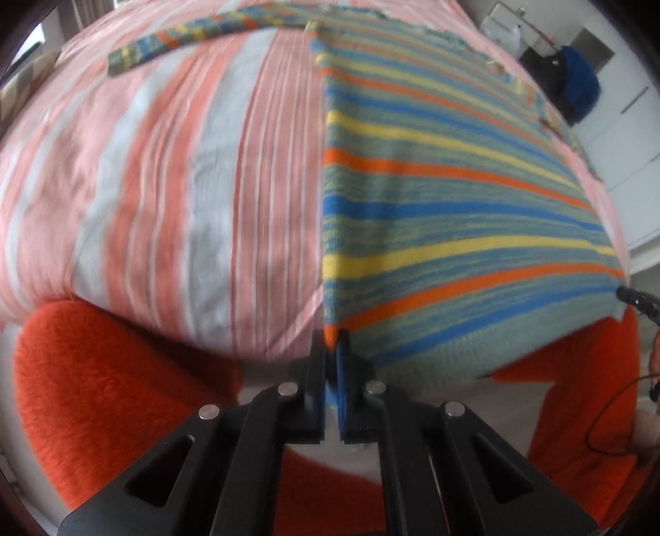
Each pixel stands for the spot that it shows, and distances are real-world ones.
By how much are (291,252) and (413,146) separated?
0.113m

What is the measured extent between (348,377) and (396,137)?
6.04 inches

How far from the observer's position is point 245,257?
0.416 ft

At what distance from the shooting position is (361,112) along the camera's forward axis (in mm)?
151

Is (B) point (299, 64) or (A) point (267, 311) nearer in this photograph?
(A) point (267, 311)

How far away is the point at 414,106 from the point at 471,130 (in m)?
0.061

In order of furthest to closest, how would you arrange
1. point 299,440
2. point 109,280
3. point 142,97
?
1. point 142,97
2. point 109,280
3. point 299,440

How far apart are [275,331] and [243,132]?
120mm

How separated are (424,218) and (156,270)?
158mm

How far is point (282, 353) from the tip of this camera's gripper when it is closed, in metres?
0.028

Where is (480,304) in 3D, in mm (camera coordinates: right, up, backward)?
(100, -21, -144)

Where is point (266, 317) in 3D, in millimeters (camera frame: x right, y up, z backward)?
(-33, -24, -131)

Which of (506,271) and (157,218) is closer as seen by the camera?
(157,218)

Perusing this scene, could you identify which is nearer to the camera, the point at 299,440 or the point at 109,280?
the point at 299,440

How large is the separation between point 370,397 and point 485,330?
11.1 cm

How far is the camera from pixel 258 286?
129 millimetres

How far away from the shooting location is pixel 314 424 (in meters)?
0.065

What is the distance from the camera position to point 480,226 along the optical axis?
0.506 feet

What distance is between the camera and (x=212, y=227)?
0.123 meters

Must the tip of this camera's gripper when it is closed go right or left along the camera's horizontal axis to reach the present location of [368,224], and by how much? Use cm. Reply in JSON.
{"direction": "right", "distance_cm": 2.2}

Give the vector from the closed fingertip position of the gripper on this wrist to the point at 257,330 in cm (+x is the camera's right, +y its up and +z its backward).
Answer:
(-3.8, 0.3, -0.1)

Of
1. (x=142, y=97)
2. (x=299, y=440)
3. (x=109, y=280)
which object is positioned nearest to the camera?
(x=299, y=440)

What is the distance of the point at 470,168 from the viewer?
0.164 meters

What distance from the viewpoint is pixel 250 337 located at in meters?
0.132

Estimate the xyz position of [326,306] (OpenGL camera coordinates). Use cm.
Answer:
(-0.1, -1.6, -12.0)

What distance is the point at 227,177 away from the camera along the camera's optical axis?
127 millimetres

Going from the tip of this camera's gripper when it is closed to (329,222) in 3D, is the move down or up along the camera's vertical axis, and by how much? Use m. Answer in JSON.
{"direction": "up", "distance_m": 0.061}
